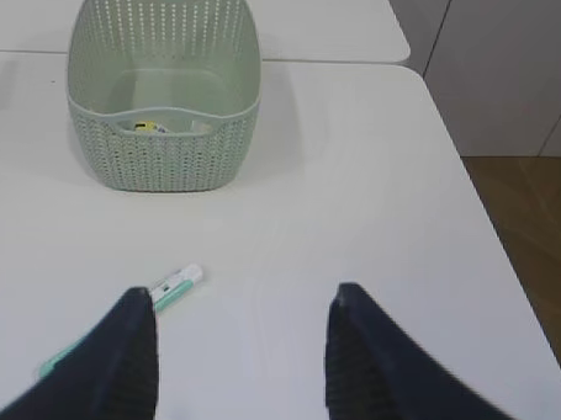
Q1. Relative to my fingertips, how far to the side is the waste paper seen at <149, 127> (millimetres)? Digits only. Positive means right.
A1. -59

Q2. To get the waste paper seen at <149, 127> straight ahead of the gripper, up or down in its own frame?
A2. down

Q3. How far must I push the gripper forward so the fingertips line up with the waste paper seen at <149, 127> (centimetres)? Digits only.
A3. 31.4

